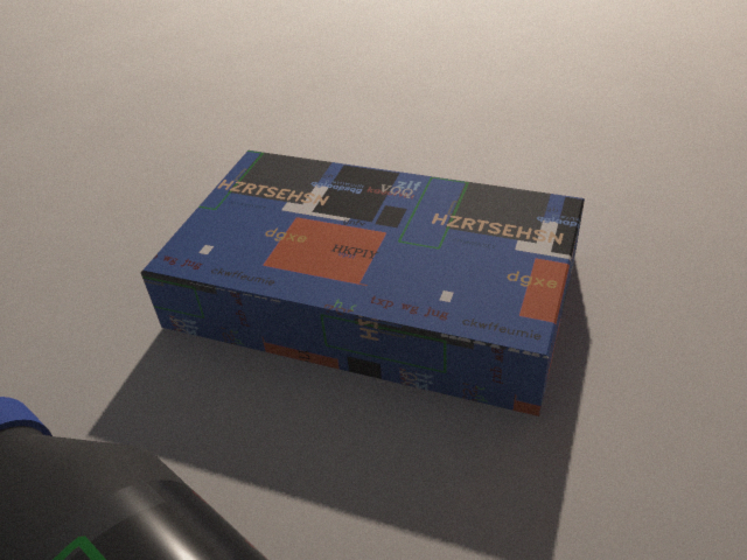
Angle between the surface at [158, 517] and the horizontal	32°
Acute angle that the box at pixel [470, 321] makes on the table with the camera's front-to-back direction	67°
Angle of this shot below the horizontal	42°
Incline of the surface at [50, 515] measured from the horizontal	1°
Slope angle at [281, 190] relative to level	0°
